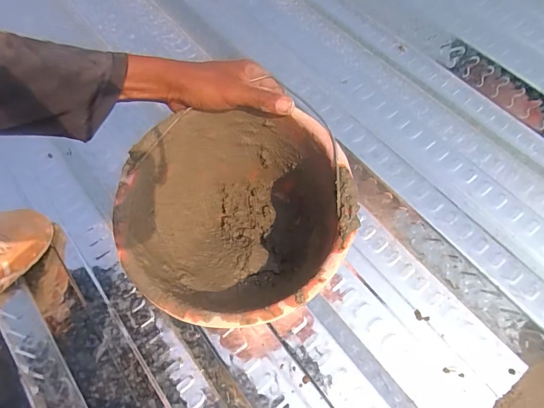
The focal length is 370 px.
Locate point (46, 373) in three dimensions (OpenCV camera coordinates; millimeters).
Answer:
(-297, 223, 484)

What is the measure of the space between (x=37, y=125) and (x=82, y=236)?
0.260 meters

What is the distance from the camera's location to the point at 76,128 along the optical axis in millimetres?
384

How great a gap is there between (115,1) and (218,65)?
2.005 ft

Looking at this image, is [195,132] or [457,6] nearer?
[195,132]

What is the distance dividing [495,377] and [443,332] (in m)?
0.077

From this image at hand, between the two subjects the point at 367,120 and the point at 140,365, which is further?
the point at 367,120

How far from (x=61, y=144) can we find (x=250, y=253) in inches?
17.27

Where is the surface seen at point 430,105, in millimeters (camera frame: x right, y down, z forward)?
(285, -177, 659)

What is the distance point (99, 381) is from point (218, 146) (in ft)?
1.157

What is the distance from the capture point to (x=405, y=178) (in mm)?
543

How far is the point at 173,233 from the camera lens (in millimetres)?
456

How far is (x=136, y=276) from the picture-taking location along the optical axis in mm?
354

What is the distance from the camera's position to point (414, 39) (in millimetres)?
714

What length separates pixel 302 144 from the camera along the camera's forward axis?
1.376ft

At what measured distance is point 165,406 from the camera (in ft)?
1.558

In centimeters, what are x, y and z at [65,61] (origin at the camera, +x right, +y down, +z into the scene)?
(-19.2, -13.3, 34.1)

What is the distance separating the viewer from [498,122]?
0.639 metres

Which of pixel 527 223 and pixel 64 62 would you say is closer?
pixel 64 62

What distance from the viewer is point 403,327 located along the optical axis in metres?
0.502

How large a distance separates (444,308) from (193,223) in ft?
1.192

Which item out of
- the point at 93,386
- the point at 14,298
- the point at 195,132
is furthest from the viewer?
the point at 14,298

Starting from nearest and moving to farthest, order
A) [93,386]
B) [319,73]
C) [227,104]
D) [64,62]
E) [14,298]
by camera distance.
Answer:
[64,62] → [227,104] → [93,386] → [14,298] → [319,73]
